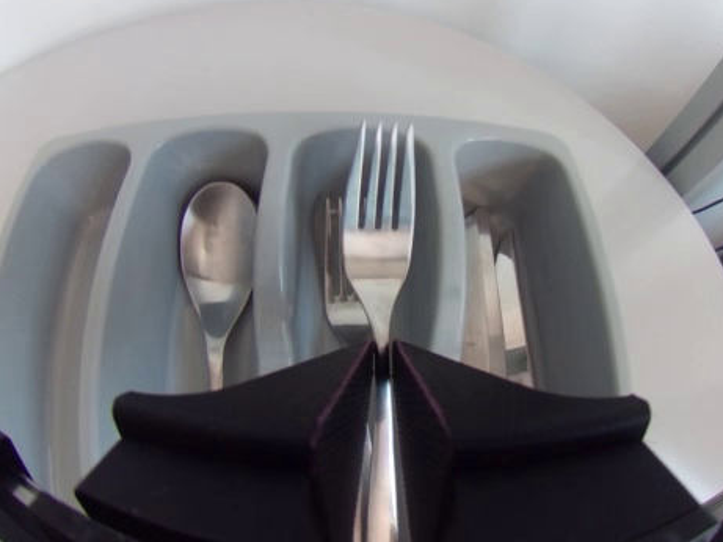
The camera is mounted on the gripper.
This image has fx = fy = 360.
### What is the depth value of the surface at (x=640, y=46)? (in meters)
0.310 m

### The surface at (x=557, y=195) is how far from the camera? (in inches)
5.6 in

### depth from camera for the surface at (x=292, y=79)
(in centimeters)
23.5 cm

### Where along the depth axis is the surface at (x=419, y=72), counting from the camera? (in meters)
0.247 m

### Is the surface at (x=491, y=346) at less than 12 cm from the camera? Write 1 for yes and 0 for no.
0

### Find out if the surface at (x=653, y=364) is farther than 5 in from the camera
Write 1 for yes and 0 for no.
1

